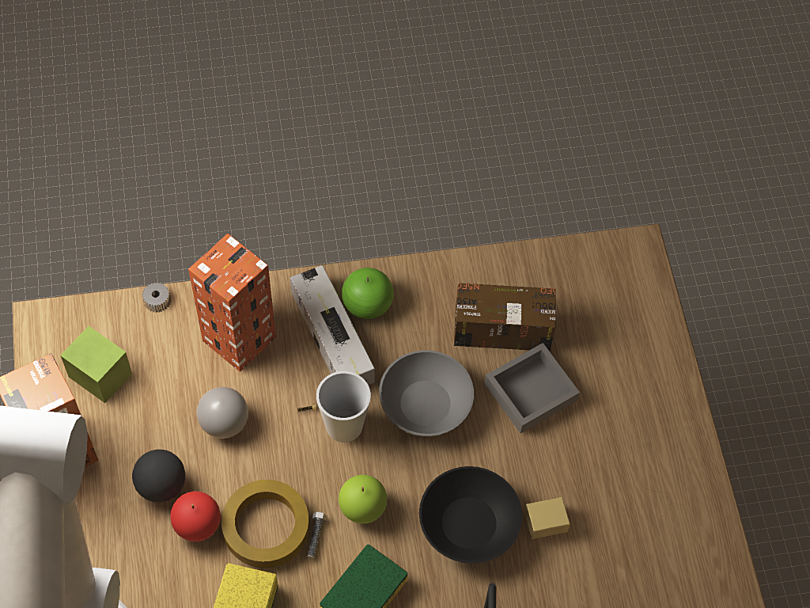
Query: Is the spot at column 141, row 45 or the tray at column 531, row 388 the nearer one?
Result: The tray at column 531, row 388
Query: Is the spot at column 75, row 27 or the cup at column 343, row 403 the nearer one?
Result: The cup at column 343, row 403
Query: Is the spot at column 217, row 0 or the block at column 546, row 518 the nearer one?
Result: The block at column 546, row 518
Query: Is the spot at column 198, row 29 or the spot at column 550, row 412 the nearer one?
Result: The spot at column 550, row 412
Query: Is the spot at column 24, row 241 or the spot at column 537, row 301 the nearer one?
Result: The spot at column 537, row 301
